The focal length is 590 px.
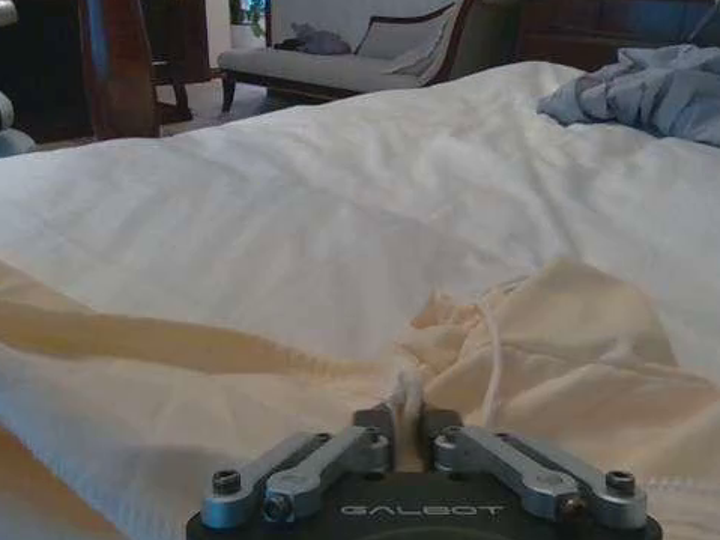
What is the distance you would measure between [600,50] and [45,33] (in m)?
2.60

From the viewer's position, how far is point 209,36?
4.98 metres

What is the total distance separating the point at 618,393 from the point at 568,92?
801 millimetres

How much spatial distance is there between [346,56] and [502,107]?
3.01 m

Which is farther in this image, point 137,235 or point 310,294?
point 137,235

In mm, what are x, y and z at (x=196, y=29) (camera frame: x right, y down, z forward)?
(-1333, -1960, 4878)

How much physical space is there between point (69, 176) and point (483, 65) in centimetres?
293.4

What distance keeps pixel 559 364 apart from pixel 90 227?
36.4 cm

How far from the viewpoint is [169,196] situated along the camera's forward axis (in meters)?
0.52

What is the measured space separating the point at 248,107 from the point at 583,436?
3.99m

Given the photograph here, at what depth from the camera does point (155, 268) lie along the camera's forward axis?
0.41 m

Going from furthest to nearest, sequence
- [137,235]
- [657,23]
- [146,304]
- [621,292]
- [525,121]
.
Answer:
[657,23]
[525,121]
[137,235]
[146,304]
[621,292]

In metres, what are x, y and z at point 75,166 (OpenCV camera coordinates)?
(-0.270, -0.098, 0.567)

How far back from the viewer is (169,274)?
1.312 ft

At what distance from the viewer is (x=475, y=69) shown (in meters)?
3.12

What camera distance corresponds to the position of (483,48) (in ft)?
10.04

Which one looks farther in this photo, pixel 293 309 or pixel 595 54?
pixel 595 54

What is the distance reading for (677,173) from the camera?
66.1 cm

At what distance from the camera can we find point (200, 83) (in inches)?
192.99

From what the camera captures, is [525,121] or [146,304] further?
[525,121]

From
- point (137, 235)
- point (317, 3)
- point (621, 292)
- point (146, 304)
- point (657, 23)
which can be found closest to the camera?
point (621, 292)

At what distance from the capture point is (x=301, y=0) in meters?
4.21

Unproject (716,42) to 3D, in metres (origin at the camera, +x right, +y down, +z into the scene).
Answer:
(1.501, -0.957, 2.460)
